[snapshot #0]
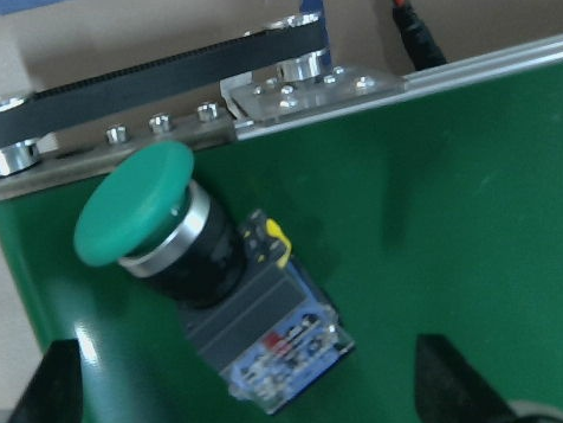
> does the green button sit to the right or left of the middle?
left
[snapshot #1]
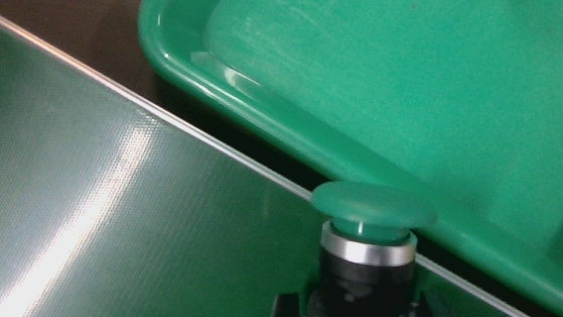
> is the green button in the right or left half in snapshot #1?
right
